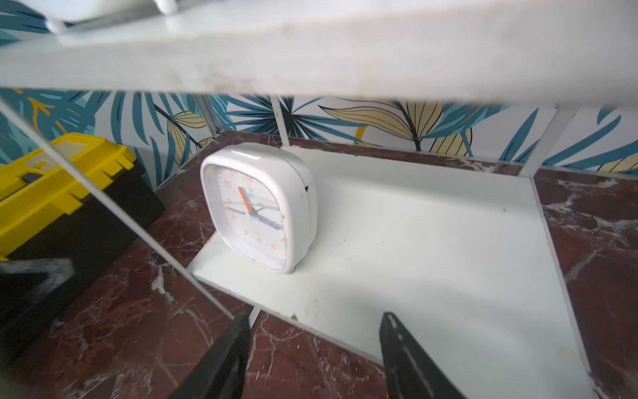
<question>Looking at the image, how far left or right of the fingertips is the white clock located at (259, 207) in inches?</question>
<answer>1.7 in left</answer>
